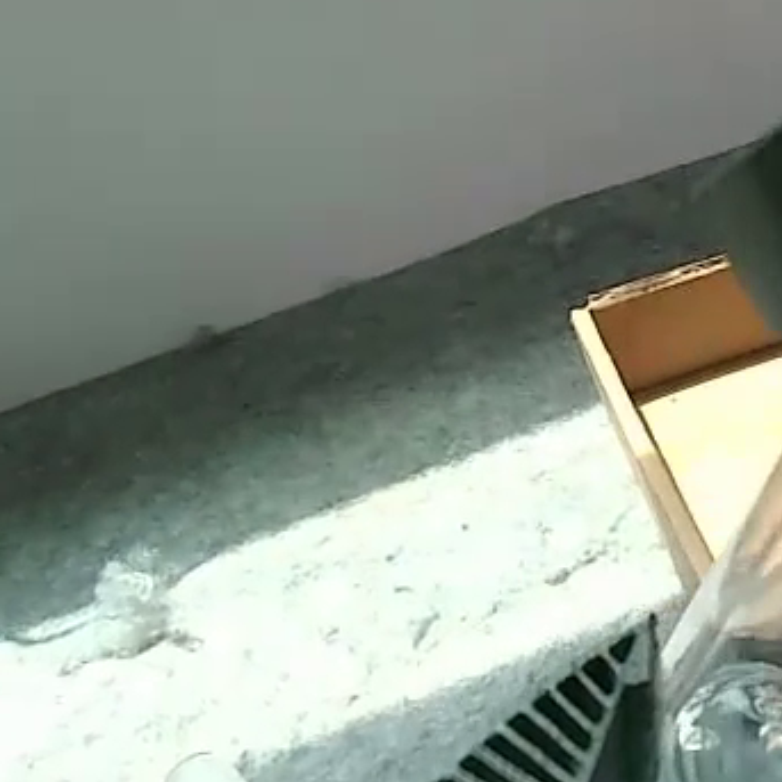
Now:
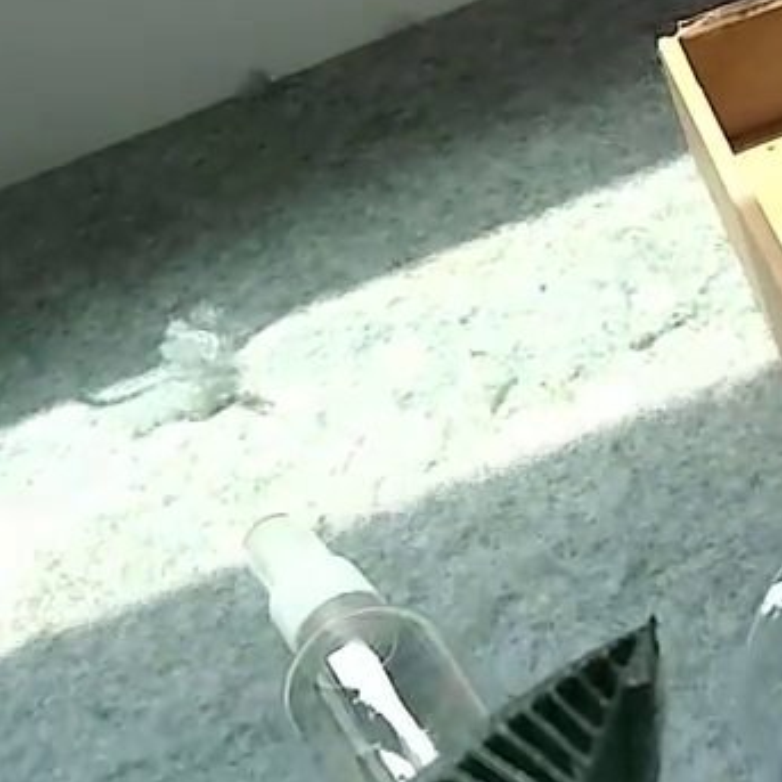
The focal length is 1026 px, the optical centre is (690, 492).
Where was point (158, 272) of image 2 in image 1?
[95, 513]
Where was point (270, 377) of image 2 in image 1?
[199, 614]
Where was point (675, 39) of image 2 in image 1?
[586, 311]
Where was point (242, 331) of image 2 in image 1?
[175, 570]
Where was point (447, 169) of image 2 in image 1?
[380, 417]
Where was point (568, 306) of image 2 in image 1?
[489, 543]
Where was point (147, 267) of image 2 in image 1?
[84, 509]
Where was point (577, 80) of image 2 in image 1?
[502, 338]
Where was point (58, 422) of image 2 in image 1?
out of view
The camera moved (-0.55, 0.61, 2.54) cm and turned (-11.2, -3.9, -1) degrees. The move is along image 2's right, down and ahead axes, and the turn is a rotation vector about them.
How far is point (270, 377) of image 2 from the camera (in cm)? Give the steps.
In image 1: (199, 614)
Lens distortion: small
With the camera's turn undone = (199, 614) rotated by (11.2, 3.9, 1) degrees = (284, 404)
Parallax in y = 404 - 377 = 27 px
Pixels from centre = 404 - 492 = -88 px
Depth = (focal length × move down - pixels from centre × move ahead) / parallax = (1026 × 0.61 - (-88) × 2.54) / 27 = (625.86 - (-223.52)) / 27 = 849.38 / 27 = 31.5 cm
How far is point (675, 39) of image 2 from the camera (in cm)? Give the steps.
In image 1: (586, 311)
Lens distortion: small
With the camera's turn undone = (586, 311) rotated by (11.2, 3.9, 1) degrees = (658, 94)
Parallax in y = 94 - 39 = 55 px
Pixels from centre = 94 - 492 = -398 px
Depth = (focal length × move down - pixels from centre × move ahead) / parallax = (1026 × 0.61 - (-398) × 2.54) / 55 = (625.86 - (-1010.92)) / 55 = 1636.78 / 55 = 29.8 cm
